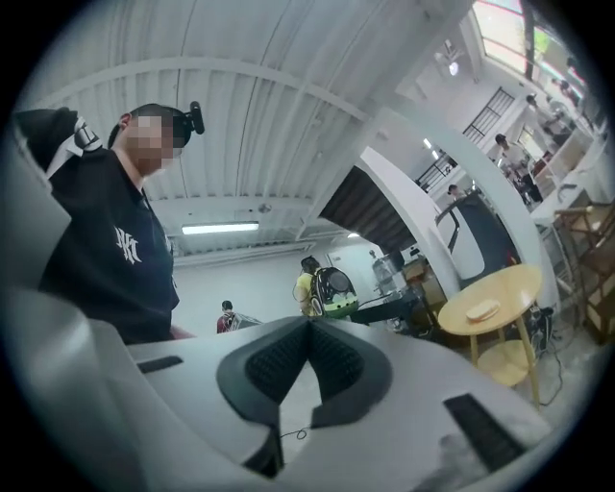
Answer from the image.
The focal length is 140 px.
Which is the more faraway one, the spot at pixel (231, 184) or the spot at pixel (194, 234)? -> The spot at pixel (194, 234)
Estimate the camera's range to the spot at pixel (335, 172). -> Approx. 2.01 metres
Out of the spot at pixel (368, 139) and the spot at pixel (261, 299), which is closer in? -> The spot at pixel (368, 139)
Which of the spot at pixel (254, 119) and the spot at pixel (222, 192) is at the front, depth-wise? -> The spot at pixel (254, 119)
